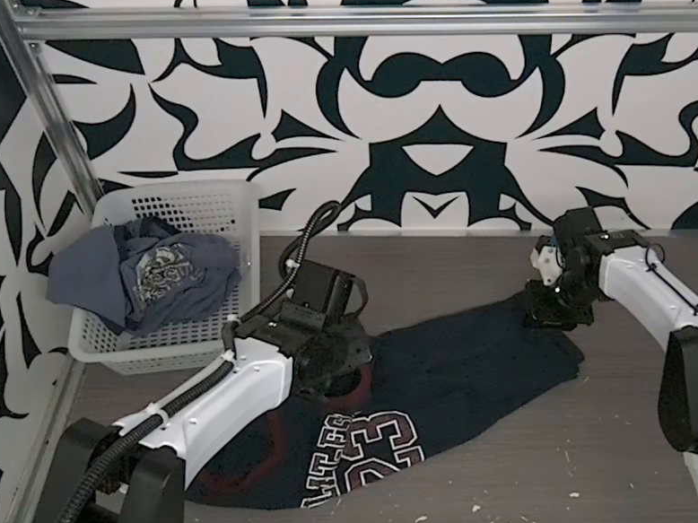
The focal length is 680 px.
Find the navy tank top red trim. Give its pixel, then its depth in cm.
(342, 435), 92.2 cm
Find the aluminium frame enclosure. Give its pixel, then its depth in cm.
(35, 21), 94.1 cm
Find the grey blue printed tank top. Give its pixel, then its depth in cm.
(149, 275), 107.1 cm
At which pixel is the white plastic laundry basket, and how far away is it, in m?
(229, 212), 1.202 m
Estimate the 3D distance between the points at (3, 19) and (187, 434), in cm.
75.4
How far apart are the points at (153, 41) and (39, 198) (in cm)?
30.4
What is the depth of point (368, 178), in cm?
118.1
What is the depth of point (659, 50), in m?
1.019
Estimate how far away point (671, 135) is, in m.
1.135
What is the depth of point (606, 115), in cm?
110.1
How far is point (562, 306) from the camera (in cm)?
96.6
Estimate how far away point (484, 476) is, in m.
0.948
